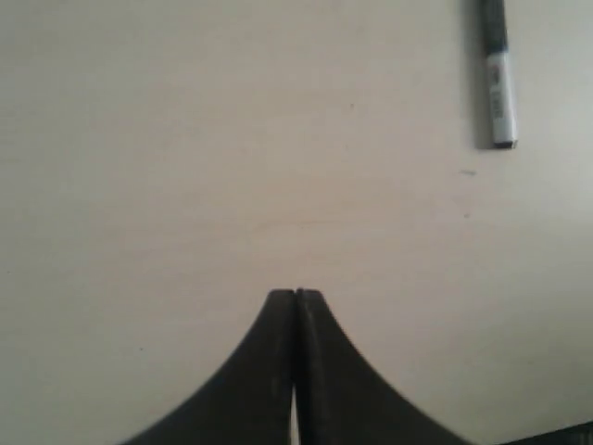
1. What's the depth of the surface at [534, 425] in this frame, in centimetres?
35.0 centimetres.
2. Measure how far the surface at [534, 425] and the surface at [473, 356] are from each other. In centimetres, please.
7.6 centimetres.
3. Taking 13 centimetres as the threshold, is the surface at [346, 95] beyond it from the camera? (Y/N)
Y.
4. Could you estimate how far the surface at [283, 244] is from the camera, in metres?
0.312 metres.
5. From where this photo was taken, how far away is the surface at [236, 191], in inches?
12.0 inches.
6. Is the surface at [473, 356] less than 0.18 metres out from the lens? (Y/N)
N.
